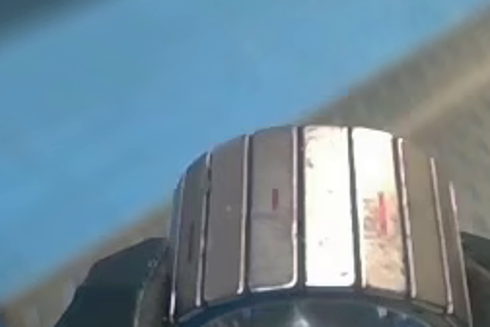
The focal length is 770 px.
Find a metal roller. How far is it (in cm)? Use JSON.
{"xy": [314, 257], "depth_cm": 8.7}
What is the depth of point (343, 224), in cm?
9.0
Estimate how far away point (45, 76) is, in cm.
41.9
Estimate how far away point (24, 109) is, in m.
0.397
